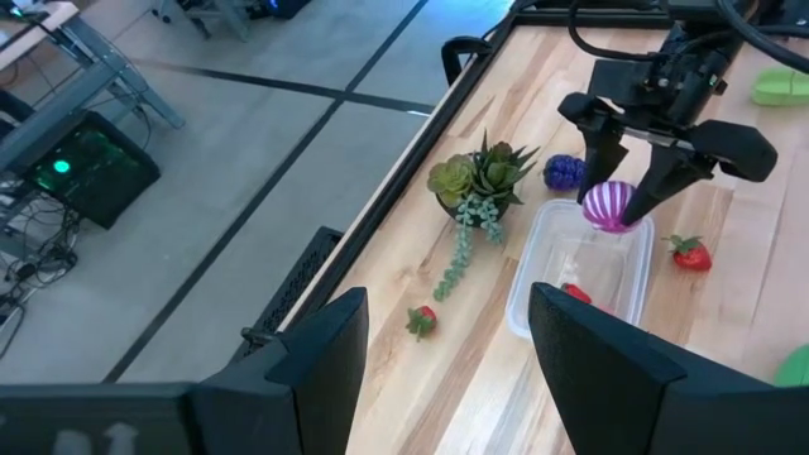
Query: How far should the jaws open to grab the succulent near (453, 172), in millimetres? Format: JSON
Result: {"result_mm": 58}
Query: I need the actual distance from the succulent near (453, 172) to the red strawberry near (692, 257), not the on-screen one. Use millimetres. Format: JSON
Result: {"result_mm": 277}
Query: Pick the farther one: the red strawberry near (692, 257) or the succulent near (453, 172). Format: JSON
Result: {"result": "succulent"}
